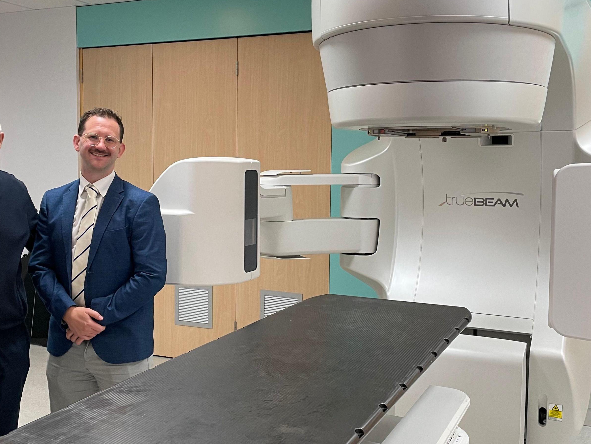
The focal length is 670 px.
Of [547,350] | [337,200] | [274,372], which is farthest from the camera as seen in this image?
[337,200]

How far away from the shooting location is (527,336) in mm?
1953

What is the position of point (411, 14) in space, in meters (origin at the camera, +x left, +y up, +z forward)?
(-0.22, 0.40, 1.30)

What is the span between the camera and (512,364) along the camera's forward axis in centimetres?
180

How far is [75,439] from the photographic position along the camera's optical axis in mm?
857

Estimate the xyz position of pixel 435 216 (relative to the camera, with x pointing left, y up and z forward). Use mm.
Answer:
(-423, 15, 2061)

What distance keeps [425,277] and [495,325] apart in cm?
24

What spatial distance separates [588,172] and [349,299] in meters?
0.75

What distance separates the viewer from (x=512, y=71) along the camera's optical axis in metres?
1.37

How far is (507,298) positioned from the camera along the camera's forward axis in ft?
6.43

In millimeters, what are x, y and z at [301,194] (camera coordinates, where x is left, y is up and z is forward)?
(-32, 144, 3517)

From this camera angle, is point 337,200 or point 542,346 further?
point 337,200

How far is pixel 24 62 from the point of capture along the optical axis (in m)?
4.10

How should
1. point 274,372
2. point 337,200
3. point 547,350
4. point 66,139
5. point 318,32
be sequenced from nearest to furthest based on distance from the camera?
point 274,372, point 318,32, point 547,350, point 337,200, point 66,139

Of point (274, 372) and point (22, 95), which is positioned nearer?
point (274, 372)

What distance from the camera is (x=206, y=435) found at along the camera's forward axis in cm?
89

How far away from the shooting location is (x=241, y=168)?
5.31 feet

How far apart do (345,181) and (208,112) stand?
1.80m

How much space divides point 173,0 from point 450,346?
8.68 ft

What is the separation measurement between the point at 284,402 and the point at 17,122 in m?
3.68

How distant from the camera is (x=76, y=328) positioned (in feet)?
5.60

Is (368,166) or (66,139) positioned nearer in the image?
(368,166)

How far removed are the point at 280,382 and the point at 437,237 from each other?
106 centimetres
